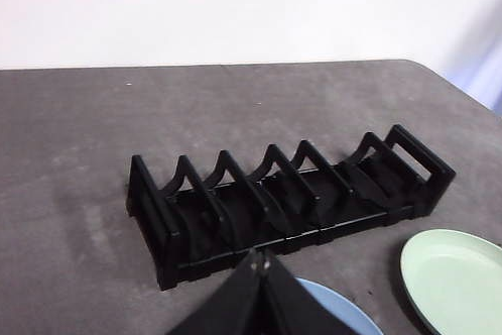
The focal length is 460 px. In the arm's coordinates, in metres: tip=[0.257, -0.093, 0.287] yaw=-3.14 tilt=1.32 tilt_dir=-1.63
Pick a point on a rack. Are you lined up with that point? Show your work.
Rack: at (283, 198)
Where the gripper would land, going straight down: below the image
Gap right in the image ~ 0.082 m
Gap up in the image ~ 0.342 m
Image right, in the arm's axes = (cos(yaw), sin(yaw)) = (cos(-3.14), sin(-3.14)) = (-1.000, -0.002)
Image up, in the arm's axes = (-sin(yaw), cos(yaw)) = (0.002, -1.000)
Move = gap right * image right + gap up * image up = 0.082 * (-1.000, -0.002) + 0.342 * (0.002, -1.000) = (-0.081, -0.342) m
New position = tip + move = (0.257, -0.093) + (-0.081, -0.342) = (0.176, -0.435) m
Distance to move = sqrt((-0.081)**2 + (-0.342)**2) = 0.351 m
Lined up (within 0.02 m)? 0.351 >= 0.02, so no
